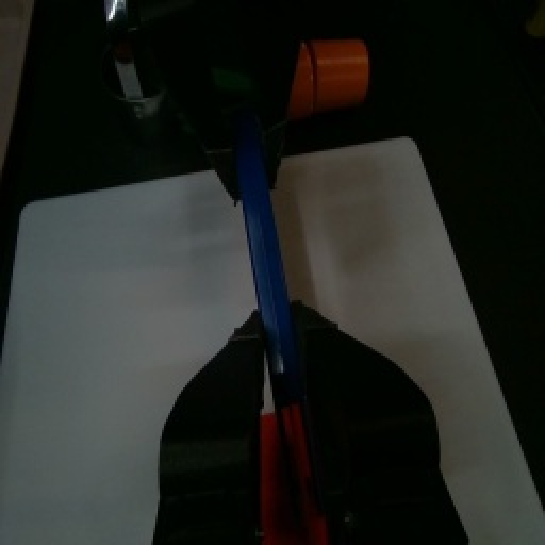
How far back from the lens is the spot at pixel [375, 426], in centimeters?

Its depth is about 7.2 centimeters.

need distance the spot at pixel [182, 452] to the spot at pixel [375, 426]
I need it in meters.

The distance is about 0.042 meters.

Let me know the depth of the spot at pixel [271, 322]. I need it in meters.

It's about 0.125 meters away.

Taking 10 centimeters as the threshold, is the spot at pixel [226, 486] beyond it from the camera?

Nope

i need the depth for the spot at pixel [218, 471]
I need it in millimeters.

About 70 millimeters.

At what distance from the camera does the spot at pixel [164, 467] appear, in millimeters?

The depth is 69 millimeters.

